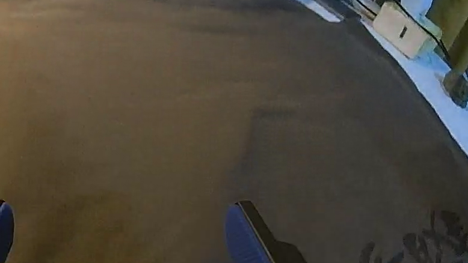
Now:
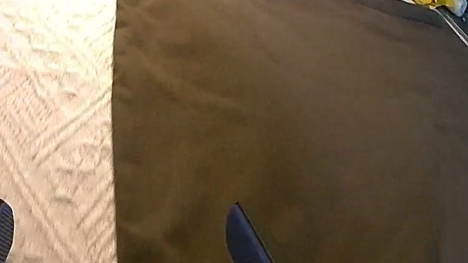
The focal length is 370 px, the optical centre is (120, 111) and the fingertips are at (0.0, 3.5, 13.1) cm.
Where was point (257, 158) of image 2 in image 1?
[7, 172]
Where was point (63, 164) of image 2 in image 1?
out of view
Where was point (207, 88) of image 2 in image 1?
out of view
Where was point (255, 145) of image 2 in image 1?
[12, 161]
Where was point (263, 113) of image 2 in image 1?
[30, 131]
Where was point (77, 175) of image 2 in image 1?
out of view
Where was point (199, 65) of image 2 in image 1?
out of view
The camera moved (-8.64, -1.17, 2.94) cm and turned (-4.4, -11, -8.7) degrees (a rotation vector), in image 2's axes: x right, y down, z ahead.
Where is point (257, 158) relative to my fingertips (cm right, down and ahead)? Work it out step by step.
Match in image 1: (7, 172)
Lens distortion: too large to triangulate
Depth by eye ≈ 15.7 cm
Right of the camera ≈ 6.2 cm
Down from the camera ≈ 2.1 cm
From the fingertips = (right, down, depth) − fingertips = (6.2, 2.1, 15.7) − (0.0, 3.5, 13.1) = (6.2, -1.4, 2.6) cm
Between the fingers? no
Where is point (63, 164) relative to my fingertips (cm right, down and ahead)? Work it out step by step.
Match in image 1: out of view, so can't triangulate
Depth by eye ≈ 15.0 cm
Right of the camera = (x − centre x) × depth / focal length = (63 − 120) × 15.0 / 370 = -2.3 cm
Down from the camera = (y − centre y) × depth / focal length = (164 − 111) × 15.0 / 370 = 2.1 cm
From the fingertips = (right, down, depth) − fingertips = (-2.3, 2.1, 15.0) − (0.0, 3.5, 13.1) = (-2.3, -1.4, 1.9) cm
Between the fingers? no
